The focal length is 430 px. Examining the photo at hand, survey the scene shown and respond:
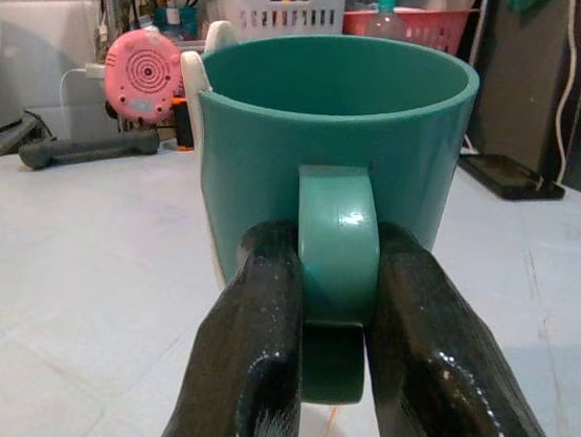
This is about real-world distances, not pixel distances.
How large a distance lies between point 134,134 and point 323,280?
66.9 centimetres

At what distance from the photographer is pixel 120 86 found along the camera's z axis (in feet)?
2.29

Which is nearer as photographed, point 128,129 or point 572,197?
point 572,197

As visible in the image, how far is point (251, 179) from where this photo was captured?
97 mm

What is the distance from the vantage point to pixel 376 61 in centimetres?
15.3

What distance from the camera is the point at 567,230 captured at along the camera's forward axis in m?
0.42

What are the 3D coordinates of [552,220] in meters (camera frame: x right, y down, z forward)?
(0.270, 0.002, 0.441)

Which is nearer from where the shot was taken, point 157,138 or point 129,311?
point 129,311

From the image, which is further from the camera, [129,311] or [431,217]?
[129,311]

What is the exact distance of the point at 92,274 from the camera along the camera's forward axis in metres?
0.36

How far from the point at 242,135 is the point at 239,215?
0.080ft

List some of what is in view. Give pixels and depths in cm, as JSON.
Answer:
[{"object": "teal ceramic mug", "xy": [337, 170], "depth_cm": 8.8}]

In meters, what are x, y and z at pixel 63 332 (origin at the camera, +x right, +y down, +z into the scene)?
(-0.156, 0.079, 0.290)

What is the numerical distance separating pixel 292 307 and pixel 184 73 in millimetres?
68

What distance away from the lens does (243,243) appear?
85mm

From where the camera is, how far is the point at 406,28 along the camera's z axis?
2.584ft

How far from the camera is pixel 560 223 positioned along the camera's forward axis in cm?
43.5
